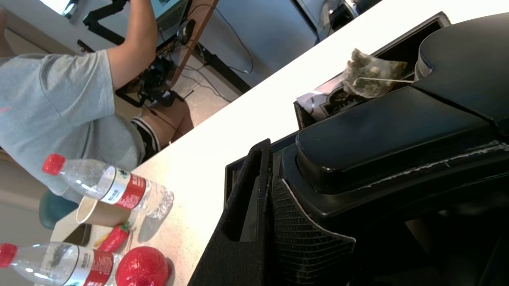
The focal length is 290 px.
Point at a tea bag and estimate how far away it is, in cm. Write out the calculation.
Location: (372, 74)
Edges: (345, 69), (397, 83)
Size in the image = sqrt((397 - 345)**2 + (83 - 69)**2) = 54 px
Actual size ~ 4.8 cm
Distance from the camera = focal length * actual size / size in the image = 290 * 4.8 / 54 = 25.8 cm
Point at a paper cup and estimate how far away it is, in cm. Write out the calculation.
Location: (97, 214)
Edges: (78, 209), (125, 223)
Size in the image = sqrt((125 - 78)**2 + (223 - 209)**2) = 49 px
Actual size ~ 10.1 cm
Distance from the camera = focal length * actual size / size in the image = 290 * 10.1 / 49 = 59.8 cm
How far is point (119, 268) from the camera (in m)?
0.459
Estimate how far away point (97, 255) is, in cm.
48.9
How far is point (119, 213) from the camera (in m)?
0.609
